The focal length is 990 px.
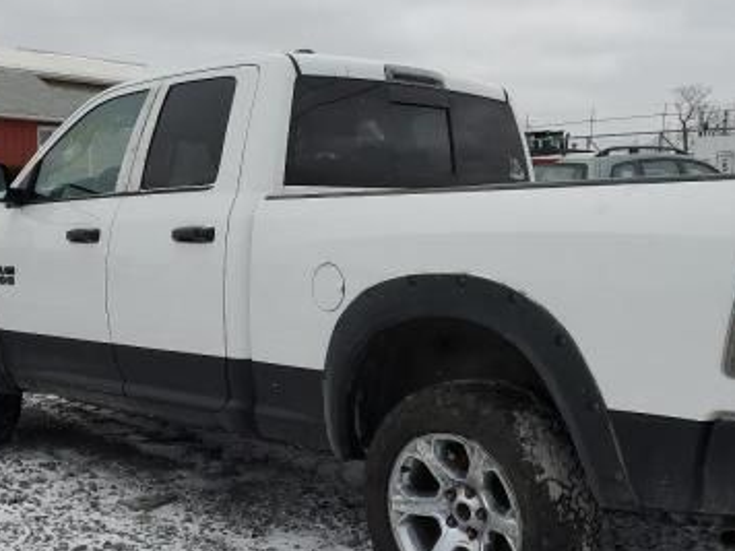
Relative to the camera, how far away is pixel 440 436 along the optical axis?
3124 mm

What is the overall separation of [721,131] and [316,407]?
32.0m

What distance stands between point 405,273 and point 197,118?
152cm

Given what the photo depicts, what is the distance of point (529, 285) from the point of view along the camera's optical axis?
2.87 m

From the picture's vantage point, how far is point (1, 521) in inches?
171

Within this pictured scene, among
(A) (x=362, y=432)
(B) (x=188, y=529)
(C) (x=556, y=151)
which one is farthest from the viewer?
(C) (x=556, y=151)

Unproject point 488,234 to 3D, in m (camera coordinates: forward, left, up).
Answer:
(2.98, -0.36, 0.12)

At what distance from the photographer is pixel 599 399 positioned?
2748 mm

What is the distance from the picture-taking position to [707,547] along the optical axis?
3.96 m

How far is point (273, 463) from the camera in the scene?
17.2 feet

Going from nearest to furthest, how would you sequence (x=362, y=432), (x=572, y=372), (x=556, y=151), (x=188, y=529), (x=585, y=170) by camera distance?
(x=572, y=372) < (x=362, y=432) < (x=188, y=529) < (x=585, y=170) < (x=556, y=151)

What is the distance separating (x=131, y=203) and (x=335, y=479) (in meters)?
1.68

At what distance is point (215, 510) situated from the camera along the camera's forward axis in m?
4.48

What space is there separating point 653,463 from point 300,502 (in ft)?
7.53

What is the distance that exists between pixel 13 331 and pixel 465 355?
102 inches

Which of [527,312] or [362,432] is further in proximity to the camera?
[362,432]

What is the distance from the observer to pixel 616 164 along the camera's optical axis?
565 inches

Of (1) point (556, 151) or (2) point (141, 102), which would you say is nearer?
(2) point (141, 102)

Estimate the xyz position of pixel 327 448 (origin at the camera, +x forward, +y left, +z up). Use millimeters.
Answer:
(3668, 148, -643)

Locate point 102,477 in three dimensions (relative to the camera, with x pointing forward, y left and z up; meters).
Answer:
(5.02, 1.32, -1.01)

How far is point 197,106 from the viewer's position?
14.2ft

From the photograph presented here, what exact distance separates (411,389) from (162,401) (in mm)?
1196
